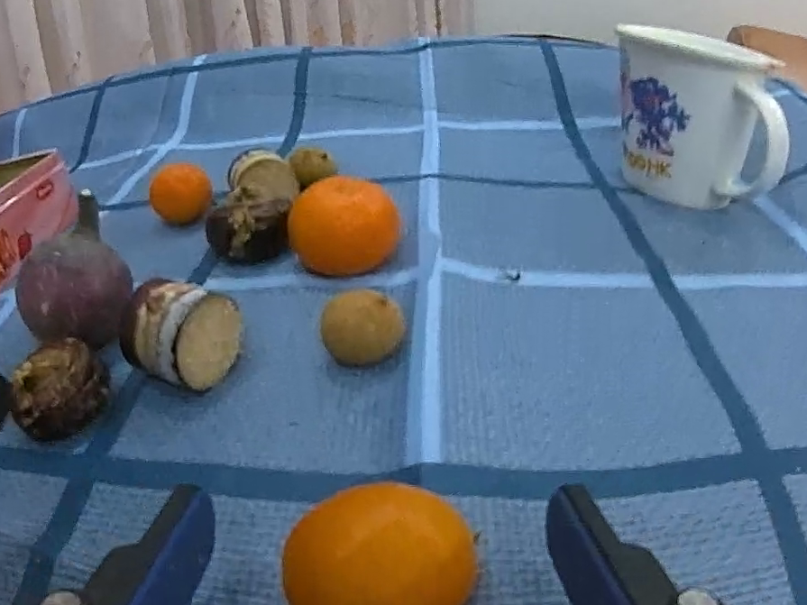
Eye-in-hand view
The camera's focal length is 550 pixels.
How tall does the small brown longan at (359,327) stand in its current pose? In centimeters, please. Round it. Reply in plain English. As it sits, the small brown longan at (359,327) is 2 cm tall.
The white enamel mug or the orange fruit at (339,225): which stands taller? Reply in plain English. The one that's taller is the white enamel mug.
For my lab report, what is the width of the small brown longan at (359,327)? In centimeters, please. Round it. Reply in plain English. The small brown longan at (359,327) is approximately 3 cm in width.
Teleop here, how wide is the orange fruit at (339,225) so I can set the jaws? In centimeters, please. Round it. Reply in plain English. The orange fruit at (339,225) is approximately 5 cm in width.
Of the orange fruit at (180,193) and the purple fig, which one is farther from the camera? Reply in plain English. Measured from the camera, the farther of the purple fig and the orange fruit at (180,193) is the orange fruit.
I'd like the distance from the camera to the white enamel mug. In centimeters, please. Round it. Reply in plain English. The depth at the white enamel mug is 24 cm.
